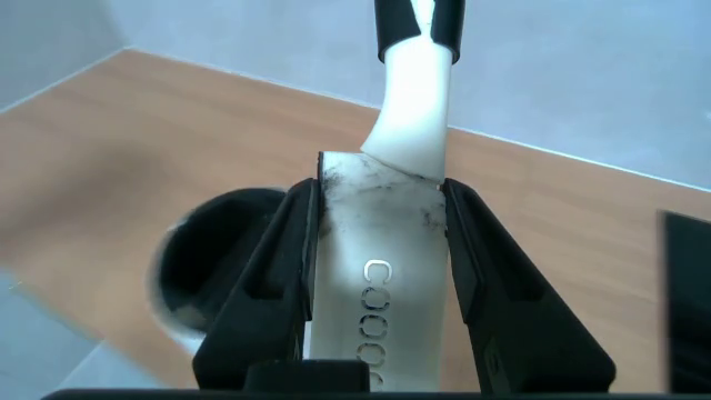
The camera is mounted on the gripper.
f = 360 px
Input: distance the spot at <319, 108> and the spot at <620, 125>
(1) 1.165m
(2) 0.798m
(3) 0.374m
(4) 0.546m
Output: 4
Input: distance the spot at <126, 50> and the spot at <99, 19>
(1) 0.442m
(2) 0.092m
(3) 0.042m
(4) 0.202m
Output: 2
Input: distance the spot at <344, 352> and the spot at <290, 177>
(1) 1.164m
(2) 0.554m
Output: 2
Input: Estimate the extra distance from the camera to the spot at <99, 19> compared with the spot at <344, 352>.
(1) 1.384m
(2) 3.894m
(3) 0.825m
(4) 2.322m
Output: 3
